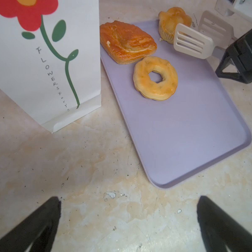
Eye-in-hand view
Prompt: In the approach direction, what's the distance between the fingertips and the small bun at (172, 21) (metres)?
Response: Around 0.361 metres.

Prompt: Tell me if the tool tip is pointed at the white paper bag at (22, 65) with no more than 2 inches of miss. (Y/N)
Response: N.

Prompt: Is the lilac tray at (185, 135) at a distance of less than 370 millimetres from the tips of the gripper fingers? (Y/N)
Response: Y.

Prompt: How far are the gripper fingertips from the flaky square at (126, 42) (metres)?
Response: Around 0.309 metres.

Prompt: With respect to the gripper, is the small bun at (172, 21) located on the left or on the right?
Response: Right.

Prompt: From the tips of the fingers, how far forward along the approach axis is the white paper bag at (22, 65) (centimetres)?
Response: Around 7.7 centimetres.

